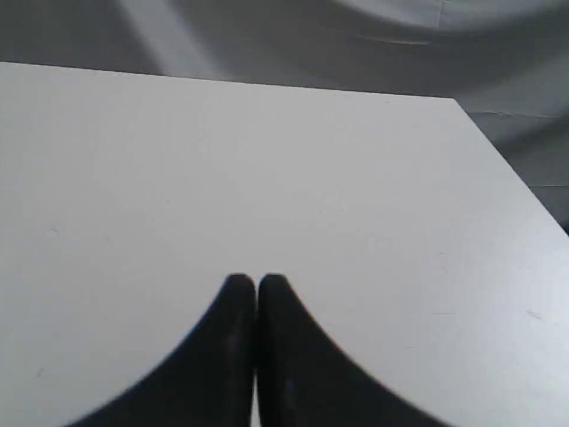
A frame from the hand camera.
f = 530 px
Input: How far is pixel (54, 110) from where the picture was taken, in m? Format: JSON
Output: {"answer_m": 0.544}
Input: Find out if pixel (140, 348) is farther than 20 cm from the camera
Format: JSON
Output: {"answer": true}
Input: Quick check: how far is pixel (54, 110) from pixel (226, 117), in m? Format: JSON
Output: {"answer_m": 0.185}
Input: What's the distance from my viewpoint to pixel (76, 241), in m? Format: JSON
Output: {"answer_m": 0.387}
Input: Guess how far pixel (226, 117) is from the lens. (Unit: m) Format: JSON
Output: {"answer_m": 0.603}
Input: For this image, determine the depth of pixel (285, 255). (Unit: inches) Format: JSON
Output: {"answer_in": 16.5}
